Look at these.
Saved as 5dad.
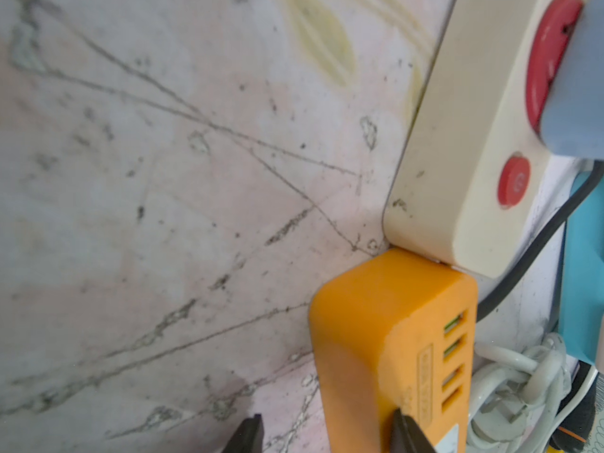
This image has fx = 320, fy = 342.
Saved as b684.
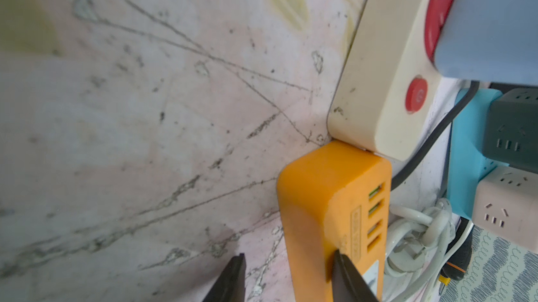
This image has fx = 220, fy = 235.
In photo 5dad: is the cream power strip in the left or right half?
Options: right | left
right
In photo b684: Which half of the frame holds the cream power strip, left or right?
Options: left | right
right
